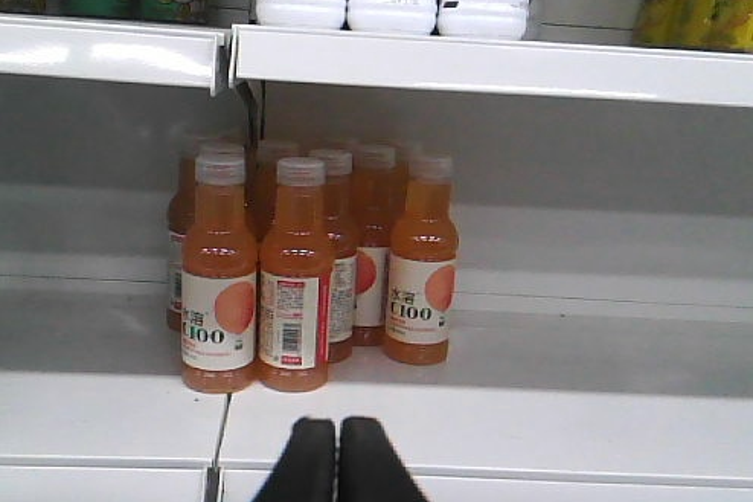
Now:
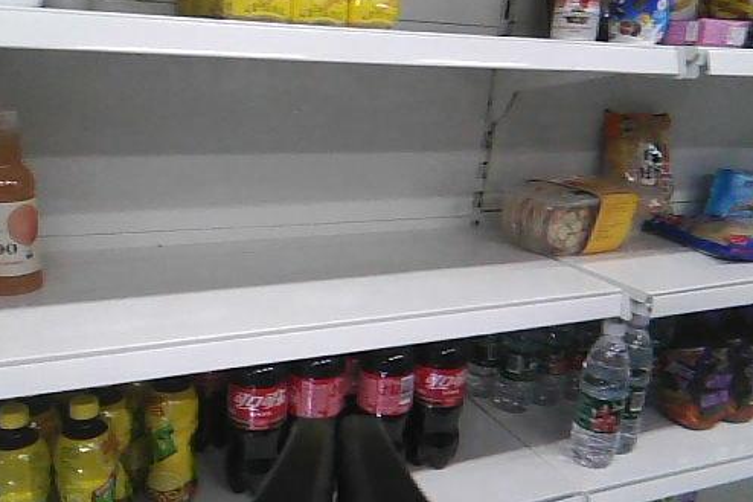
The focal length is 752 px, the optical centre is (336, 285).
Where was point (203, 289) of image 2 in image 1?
[641, 389]
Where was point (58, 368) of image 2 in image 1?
[488, 483]
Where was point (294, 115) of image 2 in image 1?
out of view
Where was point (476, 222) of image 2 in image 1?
out of view
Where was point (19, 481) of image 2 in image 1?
out of view
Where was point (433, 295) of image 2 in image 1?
out of view
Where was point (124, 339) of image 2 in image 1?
[562, 454]
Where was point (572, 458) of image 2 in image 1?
out of view
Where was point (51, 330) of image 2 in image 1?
[469, 423]
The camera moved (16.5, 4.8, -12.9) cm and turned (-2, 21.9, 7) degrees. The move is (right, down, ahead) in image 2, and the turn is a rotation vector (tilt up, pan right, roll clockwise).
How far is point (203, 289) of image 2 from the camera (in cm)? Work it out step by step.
Match in image 1: (641, 389)
Lens distortion: small
Without the rotation = (641, 389) rotated by (2, -21.9, -7) degrees = (346, 337)
Parallax in x = 346 - 203 = 143 px
Pixels from centre = 346 - 336 = 10 px
Depth = (focal length * move right - pixels from centre * move ahead) / parallax = (752 * 16.5 - 10 * (-12.9)) / 143 = (12408 - (-129)) / 143 = 12537 / 143 = 87.7 cm
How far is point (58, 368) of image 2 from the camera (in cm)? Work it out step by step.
Match in image 1: (488, 483)
Lens distortion: small
Without the rotation = (488, 483) rotated by (2, -21.9, -7) degrees = (219, 451)
Parallax in x = 219 - 58 = 161 px
Pixels from centre = 219 - 336 = -117 px
Depth = (focal length * move right - pixels from centre * move ahead) / parallax = (752 * 16.5 - (-117) * (-12.9)) / 161 = (12408 - 1509.3) / 161 = 10898.7 / 161 = 67.7 cm
